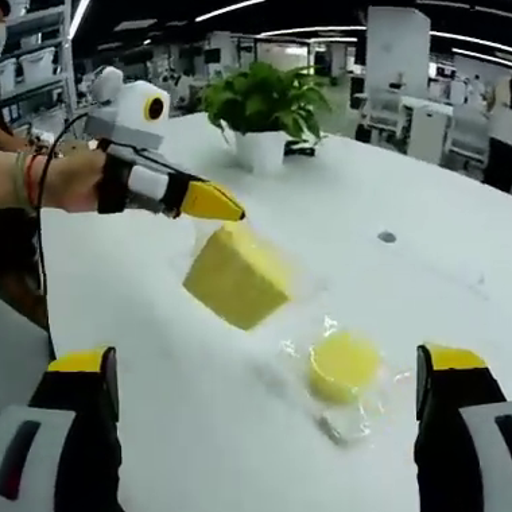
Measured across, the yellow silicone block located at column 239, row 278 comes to 8 cm.
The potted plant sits 70 cm from the camera.
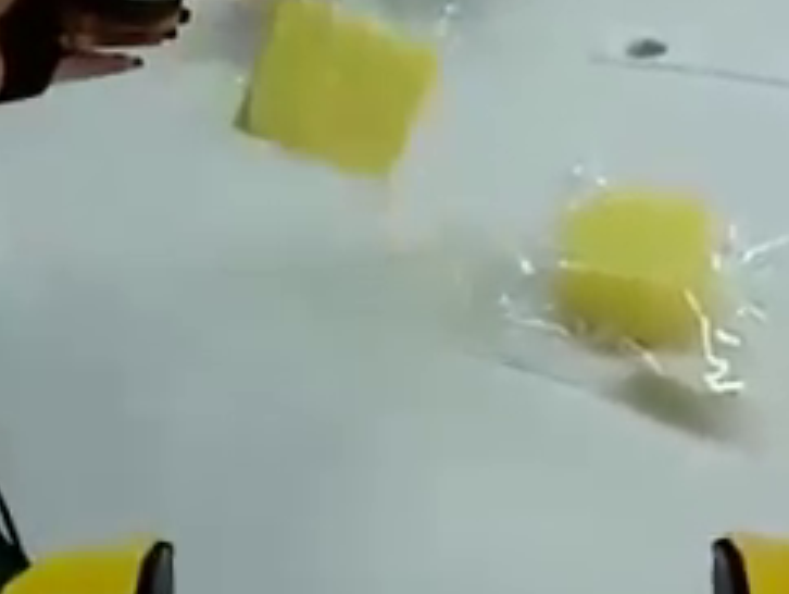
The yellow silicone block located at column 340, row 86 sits 32 cm from the camera.
